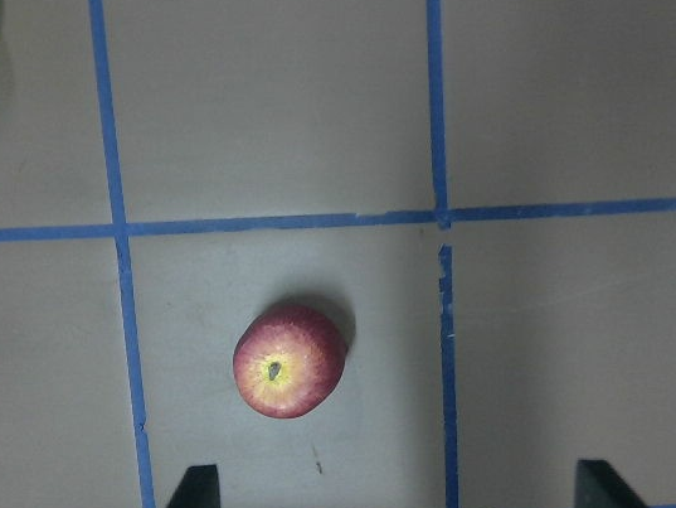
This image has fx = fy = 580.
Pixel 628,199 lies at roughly 0.416 metres from the camera.
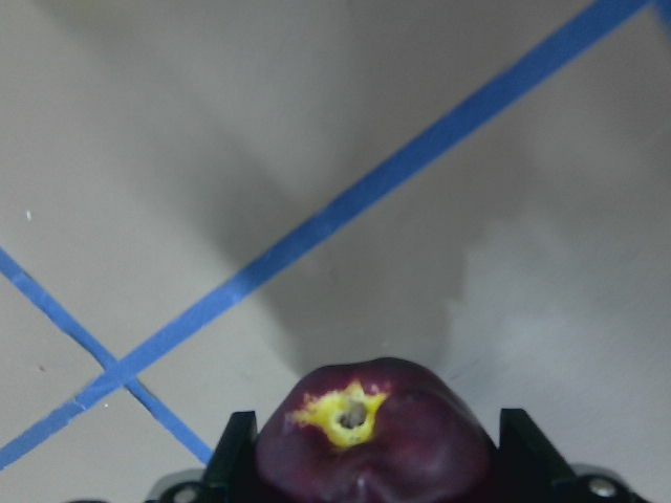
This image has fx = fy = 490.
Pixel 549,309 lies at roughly 0.186 metres from the camera.
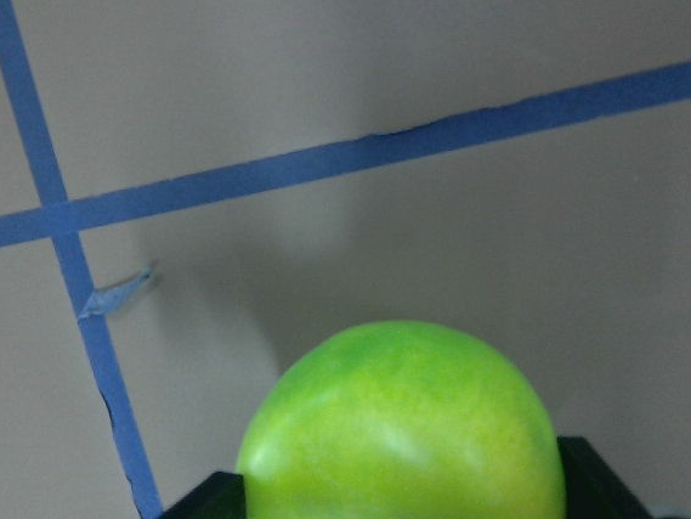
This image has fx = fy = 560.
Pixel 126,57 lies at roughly 0.163 metres from the camera.
